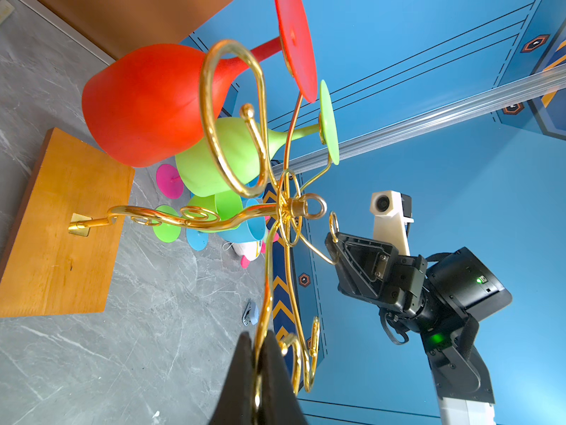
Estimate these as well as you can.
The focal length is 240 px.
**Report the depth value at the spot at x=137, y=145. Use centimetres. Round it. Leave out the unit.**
20

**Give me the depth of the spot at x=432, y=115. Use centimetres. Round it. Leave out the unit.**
79

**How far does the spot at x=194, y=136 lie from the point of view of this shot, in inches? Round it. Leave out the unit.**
8

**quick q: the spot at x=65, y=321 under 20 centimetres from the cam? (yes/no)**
No

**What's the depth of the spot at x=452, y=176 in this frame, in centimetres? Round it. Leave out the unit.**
77

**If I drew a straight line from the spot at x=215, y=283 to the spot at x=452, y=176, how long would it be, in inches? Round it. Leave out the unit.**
29

